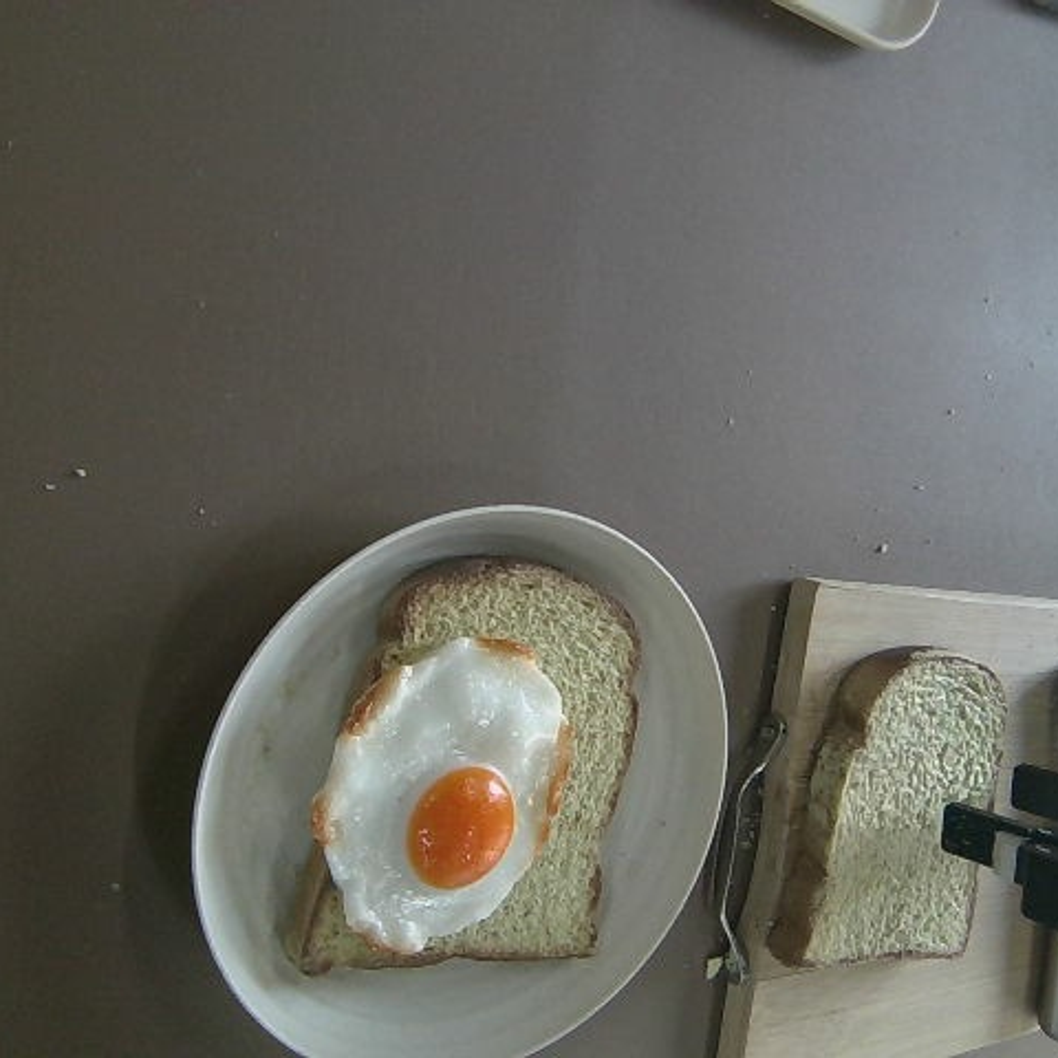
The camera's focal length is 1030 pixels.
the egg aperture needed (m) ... 0.088
